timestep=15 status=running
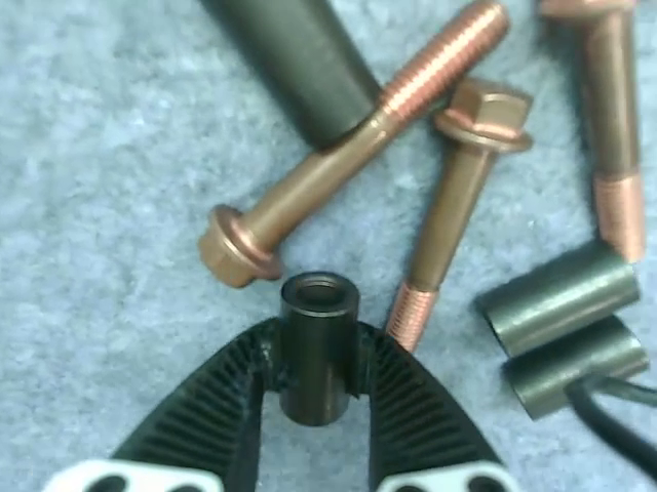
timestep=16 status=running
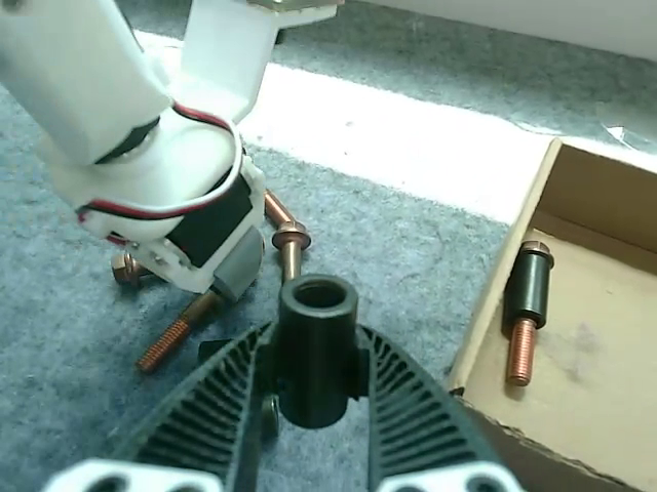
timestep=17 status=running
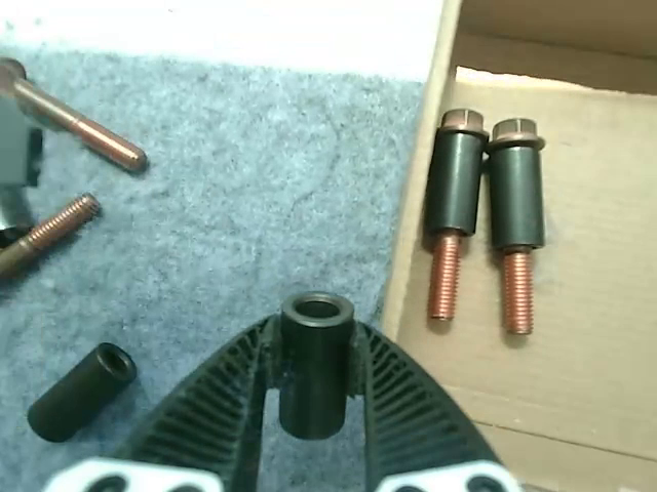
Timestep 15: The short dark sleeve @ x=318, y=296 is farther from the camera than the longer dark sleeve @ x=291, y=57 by 1.3 inches.
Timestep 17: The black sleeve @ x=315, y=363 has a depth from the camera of 4.5 inches.
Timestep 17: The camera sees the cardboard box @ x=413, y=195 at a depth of 5.0 inches.
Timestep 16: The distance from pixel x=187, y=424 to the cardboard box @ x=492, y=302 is 4.9 inches.
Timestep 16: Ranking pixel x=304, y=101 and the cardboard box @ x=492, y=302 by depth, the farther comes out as pixel x=304, y=101.
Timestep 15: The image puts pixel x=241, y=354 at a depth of 4.1 inches.
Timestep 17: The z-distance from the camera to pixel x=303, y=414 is 4.7 inches.
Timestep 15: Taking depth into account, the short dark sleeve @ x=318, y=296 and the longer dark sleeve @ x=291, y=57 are 2.1 inches apart.
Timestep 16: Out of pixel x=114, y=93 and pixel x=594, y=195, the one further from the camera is pixel x=594, y=195.
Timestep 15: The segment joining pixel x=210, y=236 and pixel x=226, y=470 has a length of 1.7 inches.
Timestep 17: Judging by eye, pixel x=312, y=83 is 7.5 inches from the camera.
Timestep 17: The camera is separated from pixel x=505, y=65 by 7.2 inches.
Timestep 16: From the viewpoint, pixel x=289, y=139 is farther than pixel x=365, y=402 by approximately 4.2 inches.
